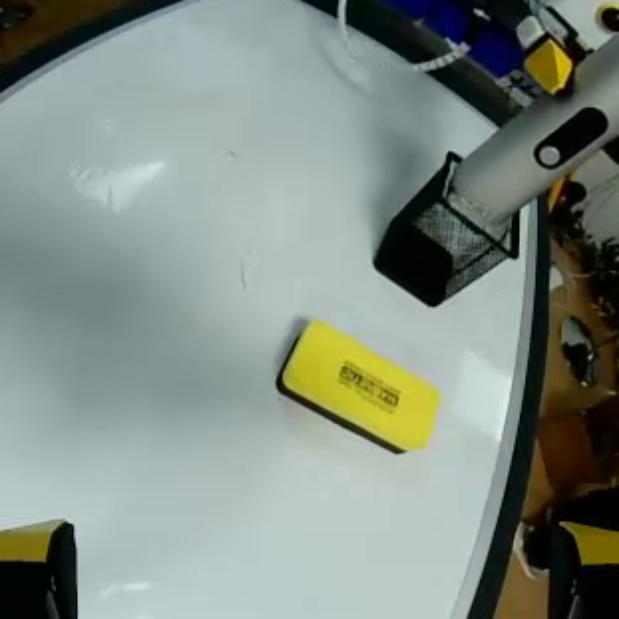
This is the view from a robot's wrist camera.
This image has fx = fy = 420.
- the eraser width, estimated: 5.4 cm
